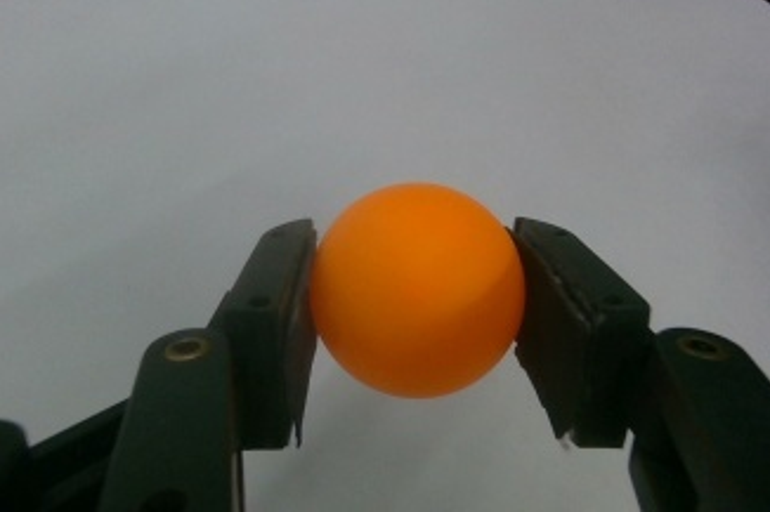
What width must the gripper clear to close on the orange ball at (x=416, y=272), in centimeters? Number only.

3.5

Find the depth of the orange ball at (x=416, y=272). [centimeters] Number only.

7.1

